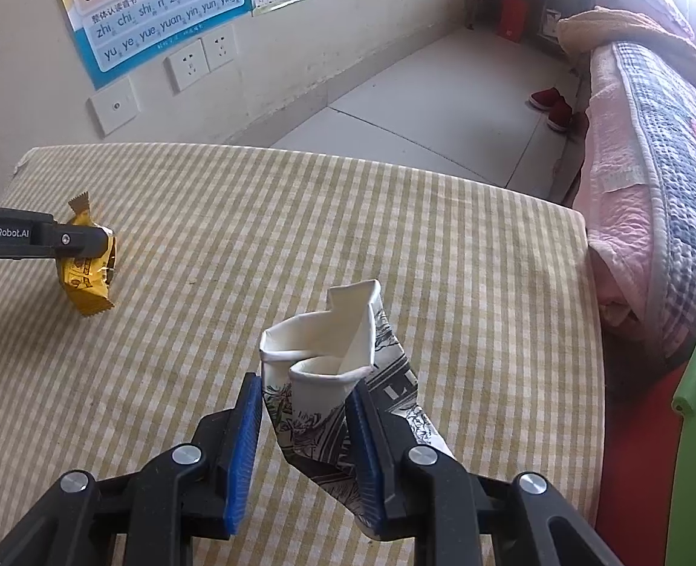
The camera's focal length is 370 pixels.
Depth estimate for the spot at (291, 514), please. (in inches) ~5.8 inches
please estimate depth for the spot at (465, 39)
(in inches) ~60.1 inches
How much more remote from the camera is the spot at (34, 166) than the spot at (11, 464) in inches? ~5.5 inches
